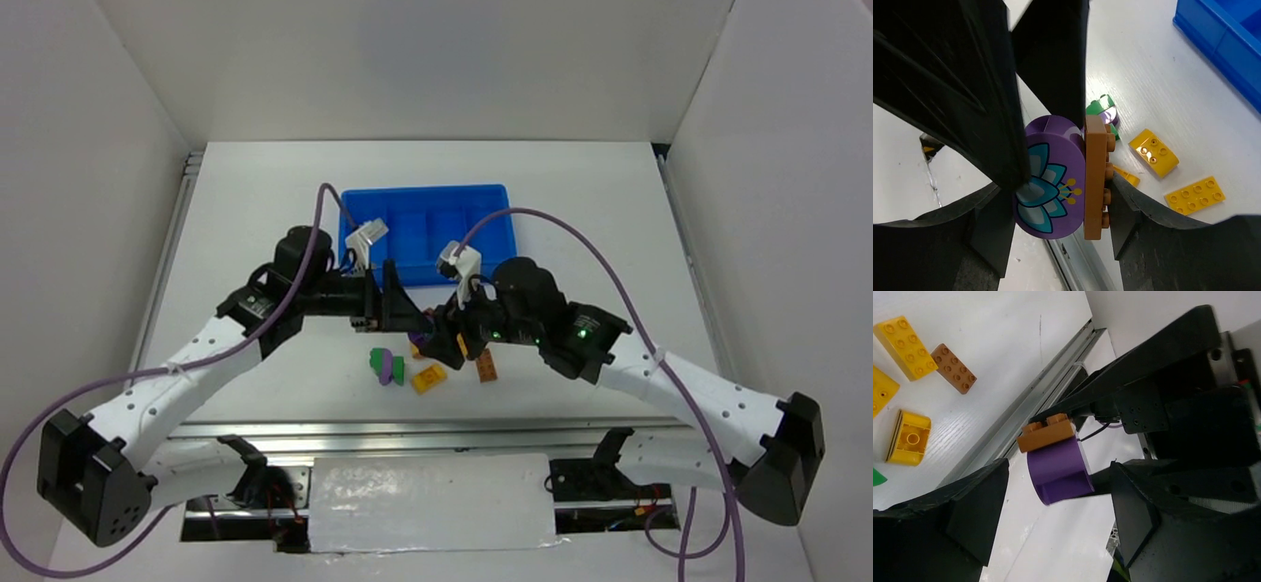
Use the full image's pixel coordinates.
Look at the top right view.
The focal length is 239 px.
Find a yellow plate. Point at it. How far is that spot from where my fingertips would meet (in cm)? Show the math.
Where the fingertips would meet: at (1063, 174), depth ≈ 14.9 cm
Yellow plate: at (1194, 195), depth ≈ 29.4 cm
Ahead = object depth - fingertip depth = 29.4 - 14.9 = 14.5 cm
Right of the fingertips ≈ 15.8 cm
Down from the fingertips ≈ 4.5 cm
Distance = √(ahead² + right² + down²) = √(14.5² + 15.8² + 4.5²) = 21.9 cm
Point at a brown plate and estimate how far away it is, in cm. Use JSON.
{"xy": [1095, 182], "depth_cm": 11.7}
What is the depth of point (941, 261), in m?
0.060
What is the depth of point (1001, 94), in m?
0.078
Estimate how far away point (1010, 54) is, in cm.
7.7
